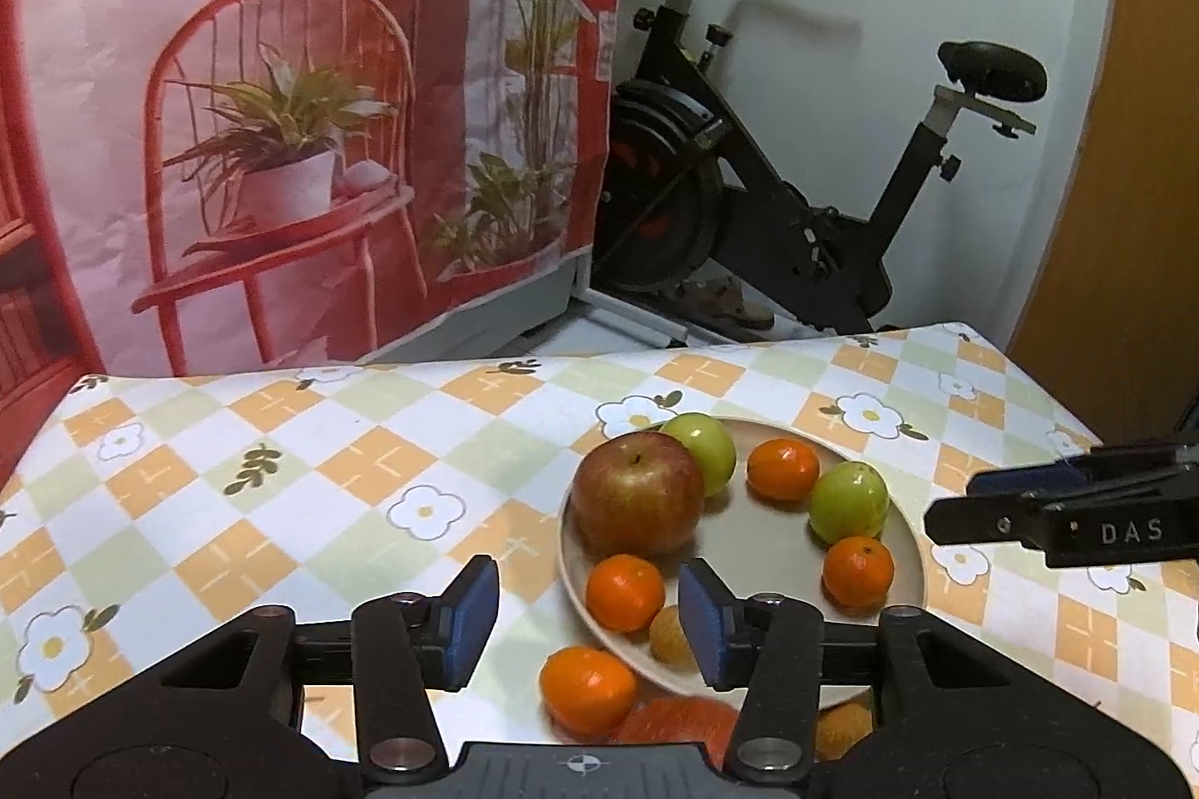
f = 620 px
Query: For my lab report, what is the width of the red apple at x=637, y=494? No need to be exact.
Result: 6 centimeters.
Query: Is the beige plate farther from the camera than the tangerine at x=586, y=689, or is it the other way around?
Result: The beige plate.
